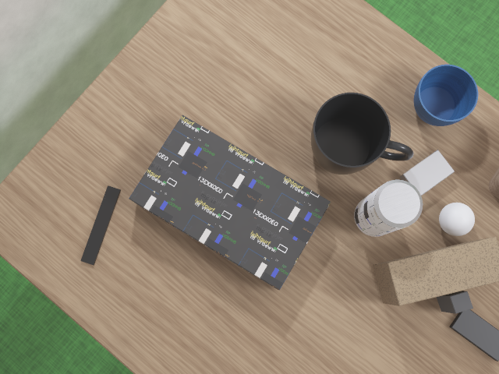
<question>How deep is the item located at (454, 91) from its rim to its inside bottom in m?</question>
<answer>0.053</answer>
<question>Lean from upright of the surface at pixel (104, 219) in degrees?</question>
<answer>89</answer>
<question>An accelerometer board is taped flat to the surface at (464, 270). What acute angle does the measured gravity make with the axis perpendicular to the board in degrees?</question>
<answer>0</answer>
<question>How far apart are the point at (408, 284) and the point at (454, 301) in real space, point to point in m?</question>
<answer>0.073</answer>
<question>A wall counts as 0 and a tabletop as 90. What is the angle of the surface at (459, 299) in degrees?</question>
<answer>90</answer>
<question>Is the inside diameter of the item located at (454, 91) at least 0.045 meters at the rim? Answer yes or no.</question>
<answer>Yes.</answer>
